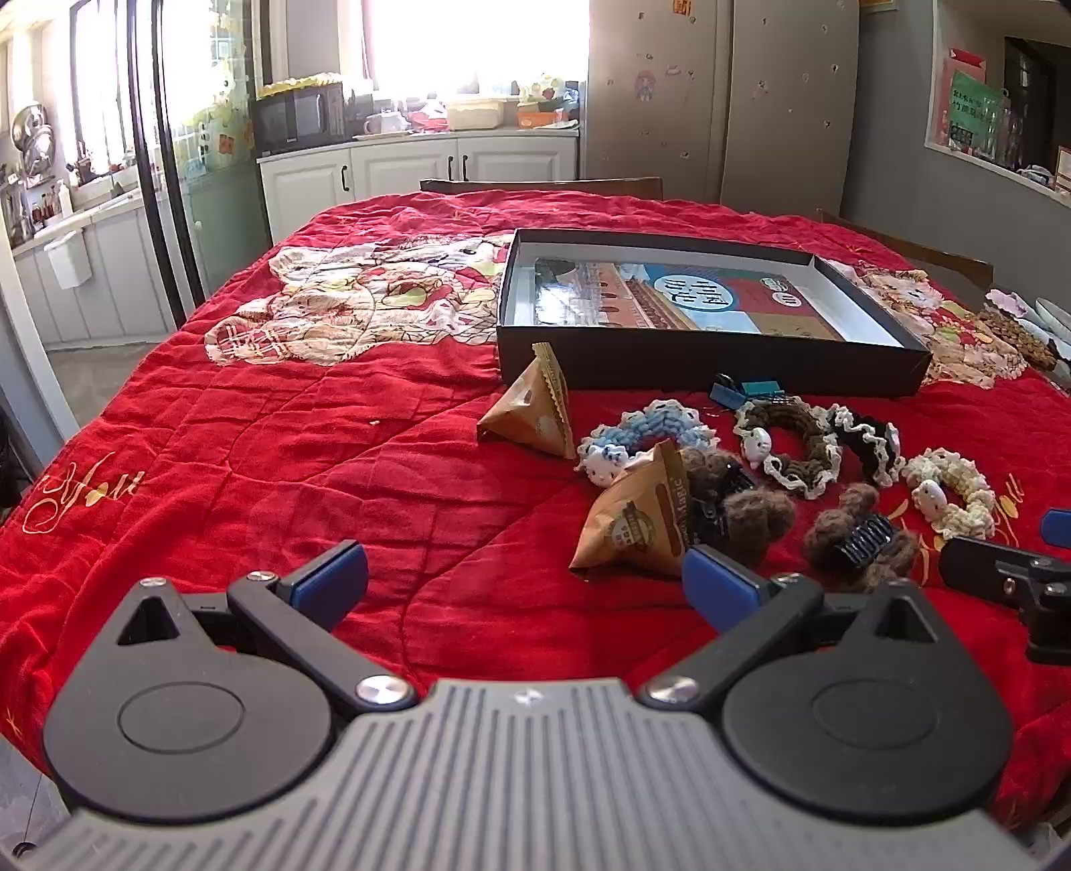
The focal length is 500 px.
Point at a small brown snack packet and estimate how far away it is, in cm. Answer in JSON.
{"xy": [637, 521], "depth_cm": 18.4}
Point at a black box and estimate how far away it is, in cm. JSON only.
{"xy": [600, 358], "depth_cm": 29.2}
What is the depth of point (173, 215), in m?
1.40
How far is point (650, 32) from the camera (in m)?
1.11
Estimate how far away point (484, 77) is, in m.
1.85
